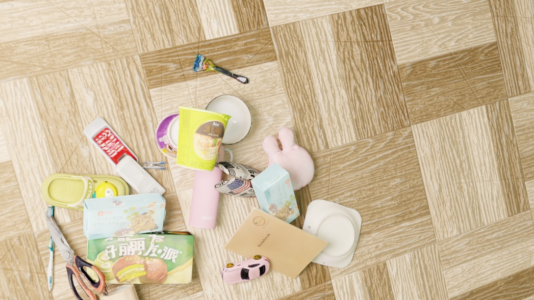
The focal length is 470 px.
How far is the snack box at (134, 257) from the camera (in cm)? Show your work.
Edge pixels: (87, 257), (192, 257)
Real span ~ 24.2 cm
Apparent span = 192 - 87 = 105 px
Distance = focal length * real span / apparent span = 470 * 24.2 / 105 = 108.3 cm
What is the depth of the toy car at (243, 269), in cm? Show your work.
Edge pixels: (222, 277), (269, 262)
Real span ~ 12.1 cm
Apparent span = sqrt((269 - 222)**2 + (277 - 262)**2) = 49 px
Distance = focal length * real span / apparent span = 470 * 12.1 / 49 = 116.1 cm
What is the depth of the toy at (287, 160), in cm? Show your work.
Edge pixels: (270, 135), (306, 185)
Real span ~ 15.2 cm
Apparent span = sqrt((306 - 270)**2 + (185 - 135)**2) = 62 px
Distance = focal length * real span / apparent span = 470 * 15.2 / 62 = 115.2 cm
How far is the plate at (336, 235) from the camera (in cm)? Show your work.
Edge pixels: (337, 203), (322, 264)
Real span ~ 16.3 cm
Apparent span = sqrt((337 - 322)**2 + (264 - 203)**2) = 63 px
Distance = focal length * real span / apparent span = 470 * 16.3 / 63 = 121.6 cm
